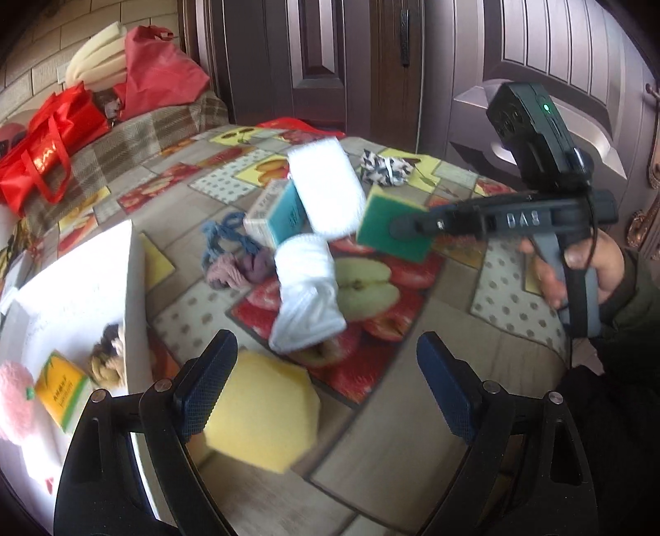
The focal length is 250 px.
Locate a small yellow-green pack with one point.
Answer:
(62, 392)

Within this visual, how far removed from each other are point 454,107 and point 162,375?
73.1 centimetres

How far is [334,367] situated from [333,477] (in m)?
0.07

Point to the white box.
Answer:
(132,289)

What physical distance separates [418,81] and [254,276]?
1.698 feet

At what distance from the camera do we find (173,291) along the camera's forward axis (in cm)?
19.9

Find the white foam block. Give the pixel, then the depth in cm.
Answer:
(326, 190), 20.5 cm

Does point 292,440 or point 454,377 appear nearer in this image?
point 454,377

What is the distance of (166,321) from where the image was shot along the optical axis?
0.18 meters

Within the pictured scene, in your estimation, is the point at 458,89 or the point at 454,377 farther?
the point at 458,89

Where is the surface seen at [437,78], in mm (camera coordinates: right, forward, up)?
(272, 447, 469)

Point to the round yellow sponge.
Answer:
(264, 425)

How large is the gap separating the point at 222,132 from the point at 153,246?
18.21 inches

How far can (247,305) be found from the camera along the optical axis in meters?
0.19

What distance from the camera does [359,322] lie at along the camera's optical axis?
0.18 meters

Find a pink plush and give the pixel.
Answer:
[15,404]

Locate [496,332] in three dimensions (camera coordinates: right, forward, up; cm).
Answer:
(12.9, 15.8, -4.7)

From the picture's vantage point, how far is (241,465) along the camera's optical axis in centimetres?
10.7

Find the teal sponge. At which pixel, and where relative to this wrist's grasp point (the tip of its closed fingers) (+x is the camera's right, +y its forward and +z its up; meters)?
(285, 215), offset (-0.033, 0.072, 0.080)

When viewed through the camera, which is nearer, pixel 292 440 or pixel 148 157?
pixel 292 440

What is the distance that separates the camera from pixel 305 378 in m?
0.13

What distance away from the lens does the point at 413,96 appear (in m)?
0.43

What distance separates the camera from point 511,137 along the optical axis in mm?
142
